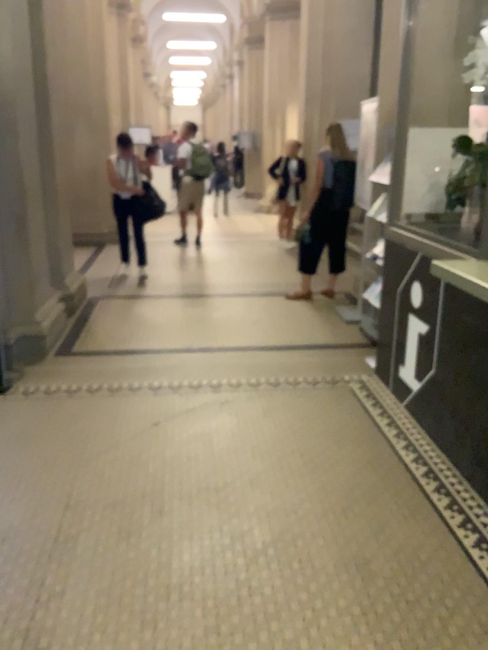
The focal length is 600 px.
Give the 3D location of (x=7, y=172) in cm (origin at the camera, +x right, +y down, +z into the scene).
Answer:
(-155, -100, 388)

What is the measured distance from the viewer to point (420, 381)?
3255 mm

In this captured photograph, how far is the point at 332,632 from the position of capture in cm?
189

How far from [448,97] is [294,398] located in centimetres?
250

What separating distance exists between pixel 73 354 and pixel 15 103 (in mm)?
1749

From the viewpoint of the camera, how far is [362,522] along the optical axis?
2.42m

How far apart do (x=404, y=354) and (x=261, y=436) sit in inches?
40.1

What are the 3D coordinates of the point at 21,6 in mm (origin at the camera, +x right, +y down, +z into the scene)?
(-1461, -2087, 3871)

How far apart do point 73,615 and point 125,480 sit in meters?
0.80

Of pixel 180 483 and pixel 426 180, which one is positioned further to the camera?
pixel 426 180

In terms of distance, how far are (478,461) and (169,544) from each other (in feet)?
4.51

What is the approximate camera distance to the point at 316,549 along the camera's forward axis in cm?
226

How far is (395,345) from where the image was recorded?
12.2 feet

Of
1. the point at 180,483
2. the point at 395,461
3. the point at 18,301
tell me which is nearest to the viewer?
the point at 180,483

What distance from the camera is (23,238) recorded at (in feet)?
13.5

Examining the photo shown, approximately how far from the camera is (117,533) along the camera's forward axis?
7.67 feet

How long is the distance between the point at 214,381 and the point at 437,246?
1.64 m

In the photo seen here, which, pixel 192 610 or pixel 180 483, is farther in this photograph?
pixel 180 483

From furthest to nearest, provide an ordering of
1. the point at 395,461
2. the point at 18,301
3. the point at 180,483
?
1. the point at 18,301
2. the point at 395,461
3. the point at 180,483

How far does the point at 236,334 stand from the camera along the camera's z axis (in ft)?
15.6

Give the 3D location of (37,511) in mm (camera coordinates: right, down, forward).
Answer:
(-847, 764, 2475)

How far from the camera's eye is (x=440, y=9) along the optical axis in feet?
14.1
